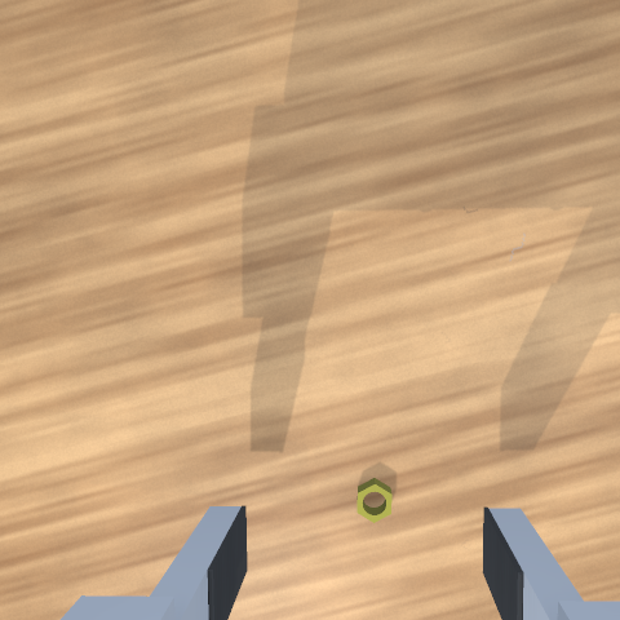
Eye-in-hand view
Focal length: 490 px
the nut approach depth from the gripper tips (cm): 2.8
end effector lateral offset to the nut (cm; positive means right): +0.6
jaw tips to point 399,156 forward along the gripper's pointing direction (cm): 3.7
